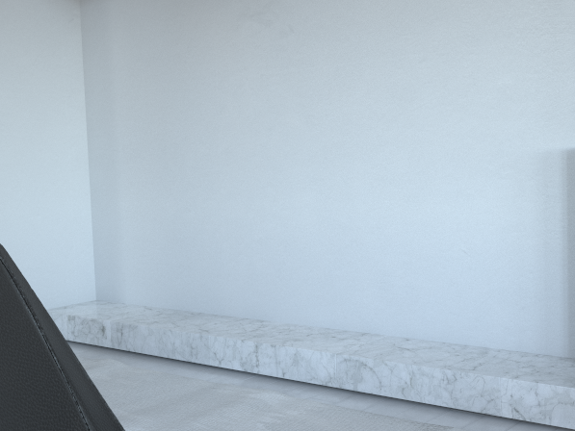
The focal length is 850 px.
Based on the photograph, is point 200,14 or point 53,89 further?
point 53,89

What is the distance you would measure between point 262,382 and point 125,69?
192 cm

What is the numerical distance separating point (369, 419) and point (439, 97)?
50.7 inches

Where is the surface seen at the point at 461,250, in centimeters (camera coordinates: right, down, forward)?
(68, 14, 339)

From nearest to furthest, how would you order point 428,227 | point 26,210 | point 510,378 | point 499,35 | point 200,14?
point 510,378, point 499,35, point 428,227, point 200,14, point 26,210

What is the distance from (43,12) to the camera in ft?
14.7

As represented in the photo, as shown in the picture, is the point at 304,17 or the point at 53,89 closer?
the point at 304,17

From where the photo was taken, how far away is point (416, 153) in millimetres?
3474

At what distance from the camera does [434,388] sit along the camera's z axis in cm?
307

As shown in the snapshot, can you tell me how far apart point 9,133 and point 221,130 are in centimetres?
113

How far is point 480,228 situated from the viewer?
333cm

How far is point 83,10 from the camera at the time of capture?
4664mm

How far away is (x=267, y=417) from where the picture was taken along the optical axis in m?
3.02

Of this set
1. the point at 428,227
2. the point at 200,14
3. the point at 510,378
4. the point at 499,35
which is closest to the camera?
the point at 510,378

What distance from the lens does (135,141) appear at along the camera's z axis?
14.7 feet

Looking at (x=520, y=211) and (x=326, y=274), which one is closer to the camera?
(x=520, y=211)

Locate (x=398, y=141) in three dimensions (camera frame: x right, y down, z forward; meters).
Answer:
(0.45, -0.30, 3.52)

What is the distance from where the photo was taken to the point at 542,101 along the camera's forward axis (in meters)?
3.15

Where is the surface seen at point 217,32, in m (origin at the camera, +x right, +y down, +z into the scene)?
(-0.34, -0.88, 4.08)

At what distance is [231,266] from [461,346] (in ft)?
4.10

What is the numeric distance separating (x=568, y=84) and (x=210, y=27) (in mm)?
1760

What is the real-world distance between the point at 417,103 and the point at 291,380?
1.24 m

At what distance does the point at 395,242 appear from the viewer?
3568 mm
